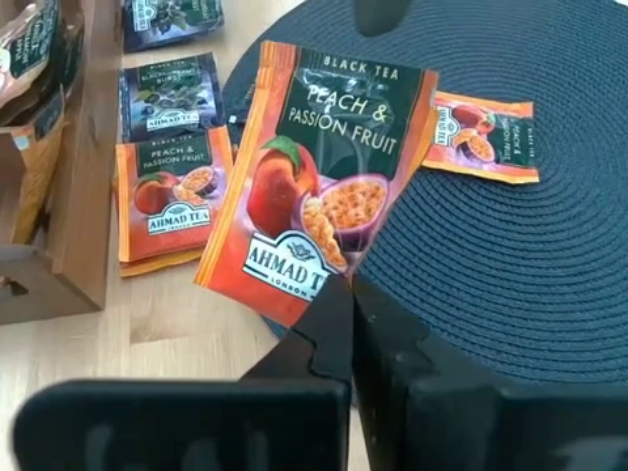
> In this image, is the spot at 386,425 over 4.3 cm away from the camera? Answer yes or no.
yes
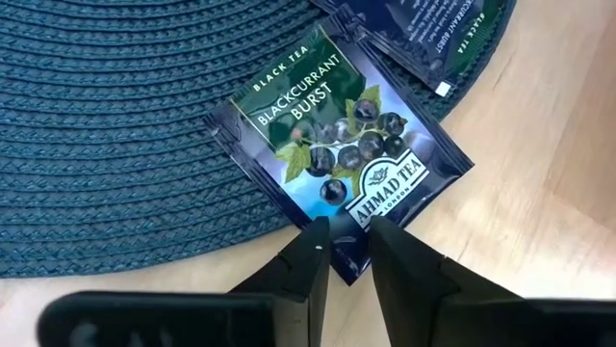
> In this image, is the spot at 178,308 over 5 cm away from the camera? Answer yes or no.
no
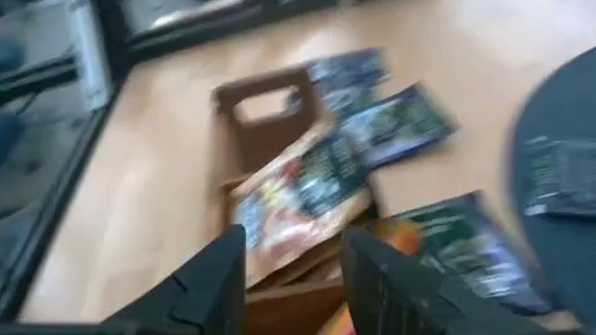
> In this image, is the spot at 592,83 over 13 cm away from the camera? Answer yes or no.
yes
